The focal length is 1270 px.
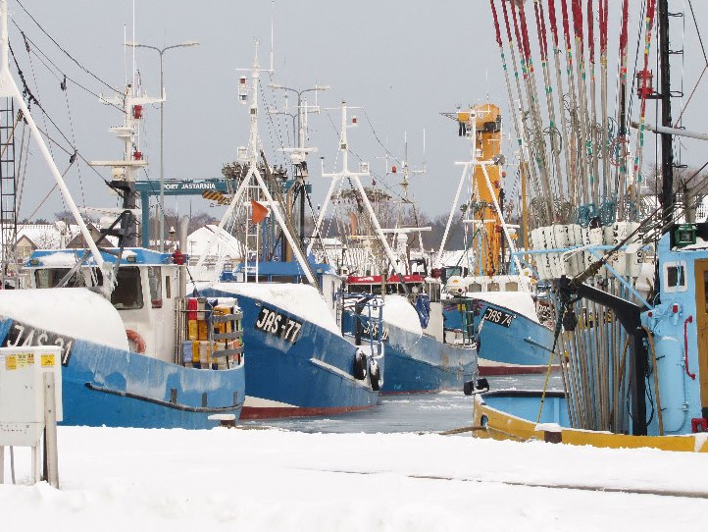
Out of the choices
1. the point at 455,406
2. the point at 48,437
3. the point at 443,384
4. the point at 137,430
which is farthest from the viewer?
the point at 443,384

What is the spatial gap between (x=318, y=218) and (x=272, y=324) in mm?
10603

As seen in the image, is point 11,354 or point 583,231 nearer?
point 11,354

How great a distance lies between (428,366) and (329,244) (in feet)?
105

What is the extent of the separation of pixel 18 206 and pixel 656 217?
11.0 meters

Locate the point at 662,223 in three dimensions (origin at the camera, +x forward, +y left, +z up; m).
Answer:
(15.01, -3.64, 0.50)

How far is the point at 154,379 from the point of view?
20.4 meters

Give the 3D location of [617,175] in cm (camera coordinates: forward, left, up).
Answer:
(1634, -339, 117)

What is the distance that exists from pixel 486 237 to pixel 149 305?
37.0m

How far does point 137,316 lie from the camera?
73.8ft

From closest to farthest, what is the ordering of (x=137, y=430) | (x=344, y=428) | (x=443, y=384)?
(x=137, y=430)
(x=344, y=428)
(x=443, y=384)

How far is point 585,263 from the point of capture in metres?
16.2

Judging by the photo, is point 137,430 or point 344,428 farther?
point 344,428

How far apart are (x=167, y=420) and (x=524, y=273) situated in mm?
33550

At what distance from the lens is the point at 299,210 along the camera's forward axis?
38.2 m

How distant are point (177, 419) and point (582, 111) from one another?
863cm

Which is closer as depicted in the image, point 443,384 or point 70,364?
point 70,364

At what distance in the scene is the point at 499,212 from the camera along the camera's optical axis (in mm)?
48363

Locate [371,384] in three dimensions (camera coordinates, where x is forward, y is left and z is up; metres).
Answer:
(33.86, -0.46, -3.15)

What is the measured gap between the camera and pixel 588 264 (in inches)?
640

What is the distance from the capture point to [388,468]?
11702mm

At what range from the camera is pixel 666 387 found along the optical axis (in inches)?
601

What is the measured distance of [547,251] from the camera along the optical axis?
53.9 feet
